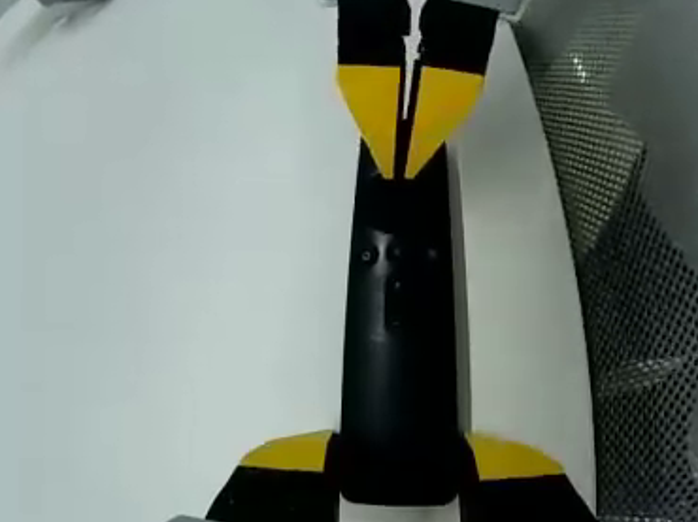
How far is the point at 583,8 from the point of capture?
0.17 metres

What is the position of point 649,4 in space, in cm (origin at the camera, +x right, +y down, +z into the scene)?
(15.4, -13.5, 13.2)

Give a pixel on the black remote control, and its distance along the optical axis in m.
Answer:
(397, 336), 0.137 m

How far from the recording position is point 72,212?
0.20 metres

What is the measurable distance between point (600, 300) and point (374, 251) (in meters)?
0.11

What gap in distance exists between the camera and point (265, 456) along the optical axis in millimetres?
94

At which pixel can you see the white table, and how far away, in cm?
(102, 298), 17.5 cm

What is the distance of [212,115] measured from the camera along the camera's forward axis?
8.47 inches

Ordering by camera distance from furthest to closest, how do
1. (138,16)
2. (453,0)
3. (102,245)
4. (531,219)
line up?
(138,16) > (102,245) > (531,219) > (453,0)

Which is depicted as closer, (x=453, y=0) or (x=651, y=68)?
(x=453, y=0)

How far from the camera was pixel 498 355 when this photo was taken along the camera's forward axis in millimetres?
140

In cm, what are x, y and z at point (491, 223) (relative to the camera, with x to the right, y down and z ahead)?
(6.1, -1.6, 16.3)

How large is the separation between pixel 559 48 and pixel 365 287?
190mm

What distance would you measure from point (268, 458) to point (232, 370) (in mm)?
66

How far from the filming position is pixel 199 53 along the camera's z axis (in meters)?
0.25

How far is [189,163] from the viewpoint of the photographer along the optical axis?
0.663 ft

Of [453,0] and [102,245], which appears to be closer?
[453,0]

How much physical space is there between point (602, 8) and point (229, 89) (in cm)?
23.3

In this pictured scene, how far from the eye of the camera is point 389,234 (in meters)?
0.15
